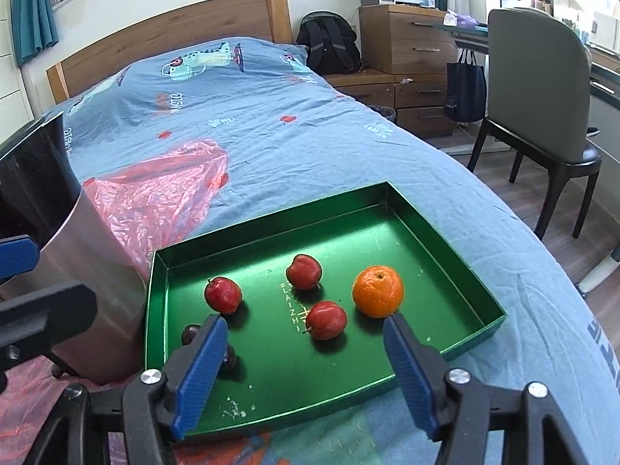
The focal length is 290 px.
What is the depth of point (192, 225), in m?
0.37
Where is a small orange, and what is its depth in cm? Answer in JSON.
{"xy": [377, 286], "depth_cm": 22.8}
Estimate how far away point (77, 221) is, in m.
0.17
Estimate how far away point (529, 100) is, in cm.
62.2
